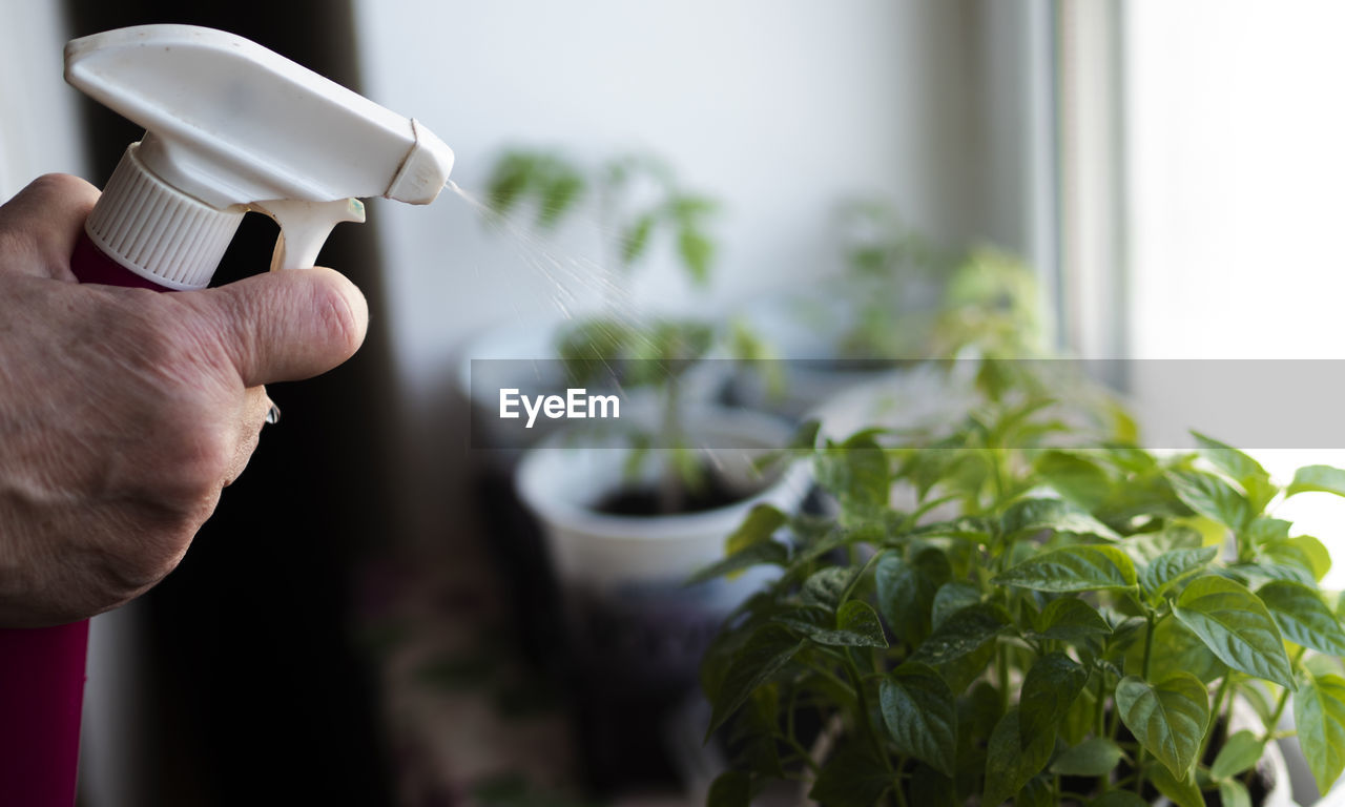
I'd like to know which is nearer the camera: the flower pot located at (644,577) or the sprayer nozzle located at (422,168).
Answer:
The sprayer nozzle is closest.
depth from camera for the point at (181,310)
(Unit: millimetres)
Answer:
I'd say 302 millimetres.
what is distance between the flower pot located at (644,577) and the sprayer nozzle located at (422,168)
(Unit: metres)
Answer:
Looks like 0.258 metres.
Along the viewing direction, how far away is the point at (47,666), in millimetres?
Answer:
The depth is 329 millimetres.
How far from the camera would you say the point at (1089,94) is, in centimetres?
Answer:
Maybe 69.9 centimetres.
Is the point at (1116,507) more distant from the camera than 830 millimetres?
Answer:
No.
